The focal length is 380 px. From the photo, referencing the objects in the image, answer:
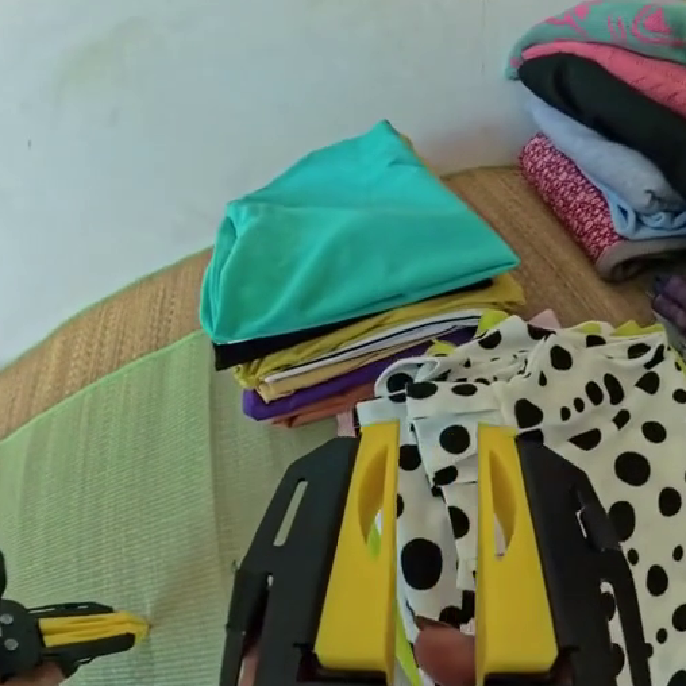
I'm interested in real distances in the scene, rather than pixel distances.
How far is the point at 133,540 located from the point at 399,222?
0.652m

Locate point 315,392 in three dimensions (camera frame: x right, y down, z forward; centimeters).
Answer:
(-3.5, 5.9, 47.1)

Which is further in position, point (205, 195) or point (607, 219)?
point (205, 195)

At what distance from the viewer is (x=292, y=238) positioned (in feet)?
1.577

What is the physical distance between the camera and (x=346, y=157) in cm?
61.7

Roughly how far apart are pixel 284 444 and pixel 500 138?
0.823 m

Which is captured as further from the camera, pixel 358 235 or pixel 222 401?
pixel 222 401

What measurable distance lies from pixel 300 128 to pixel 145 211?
0.413m

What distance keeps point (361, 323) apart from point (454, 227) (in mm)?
152

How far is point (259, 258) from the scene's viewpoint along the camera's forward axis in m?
0.464

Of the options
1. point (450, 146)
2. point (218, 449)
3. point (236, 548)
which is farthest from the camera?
point (450, 146)

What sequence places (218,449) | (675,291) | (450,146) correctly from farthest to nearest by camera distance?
1. (450,146)
2. (218,449)
3. (675,291)

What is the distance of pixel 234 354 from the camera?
0.439 m

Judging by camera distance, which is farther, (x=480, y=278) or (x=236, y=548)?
(x=236, y=548)

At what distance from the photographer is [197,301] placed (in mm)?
913

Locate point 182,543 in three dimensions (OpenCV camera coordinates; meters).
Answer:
(-0.277, 0.302, 0.547)

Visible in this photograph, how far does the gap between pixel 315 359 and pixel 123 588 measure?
524 millimetres

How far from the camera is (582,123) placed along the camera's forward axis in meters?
0.530

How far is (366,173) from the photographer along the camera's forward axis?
22.80 inches

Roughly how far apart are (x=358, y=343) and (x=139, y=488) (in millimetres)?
514

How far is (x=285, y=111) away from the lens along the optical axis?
77.3 centimetres

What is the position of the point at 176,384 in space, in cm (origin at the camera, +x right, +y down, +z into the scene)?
(-34.5, 7.0, 76.5)

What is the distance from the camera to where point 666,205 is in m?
0.433
